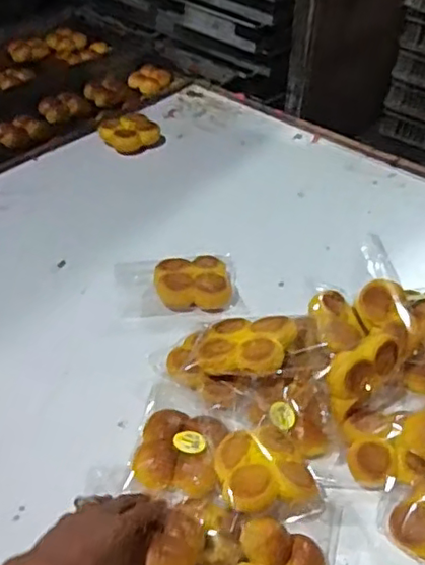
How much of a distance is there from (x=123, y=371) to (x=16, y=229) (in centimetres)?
39.5

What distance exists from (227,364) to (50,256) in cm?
42.8

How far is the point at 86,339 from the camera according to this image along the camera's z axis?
909 mm

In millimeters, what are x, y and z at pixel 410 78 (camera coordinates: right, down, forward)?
(534, -536, 1792)

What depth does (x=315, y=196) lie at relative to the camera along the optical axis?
3.989ft

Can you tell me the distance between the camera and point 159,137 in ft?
4.447

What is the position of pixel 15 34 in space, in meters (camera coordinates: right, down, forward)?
(-0.591, -0.720, 1.988)

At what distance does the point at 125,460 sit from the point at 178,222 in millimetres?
524

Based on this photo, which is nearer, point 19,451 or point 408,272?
point 19,451

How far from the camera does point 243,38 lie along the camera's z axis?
1.745 metres

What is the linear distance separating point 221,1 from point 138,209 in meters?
0.813

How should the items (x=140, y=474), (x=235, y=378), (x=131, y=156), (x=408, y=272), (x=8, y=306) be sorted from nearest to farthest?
(x=140, y=474)
(x=235, y=378)
(x=8, y=306)
(x=408, y=272)
(x=131, y=156)

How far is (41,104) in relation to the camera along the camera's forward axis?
170.4cm

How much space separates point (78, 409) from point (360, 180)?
2.420 feet

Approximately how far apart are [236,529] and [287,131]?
0.972 metres

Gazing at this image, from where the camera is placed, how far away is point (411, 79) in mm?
1795

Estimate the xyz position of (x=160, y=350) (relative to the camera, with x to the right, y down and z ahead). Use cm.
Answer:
(-7.6, 10.3, 89.2)

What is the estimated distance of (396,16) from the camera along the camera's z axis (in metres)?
1.733

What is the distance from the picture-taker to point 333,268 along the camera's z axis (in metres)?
1.038

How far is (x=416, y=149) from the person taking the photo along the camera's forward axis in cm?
186.5

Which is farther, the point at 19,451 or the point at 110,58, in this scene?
the point at 110,58

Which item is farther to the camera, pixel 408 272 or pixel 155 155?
pixel 155 155

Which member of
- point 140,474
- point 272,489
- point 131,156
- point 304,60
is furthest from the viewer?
point 304,60
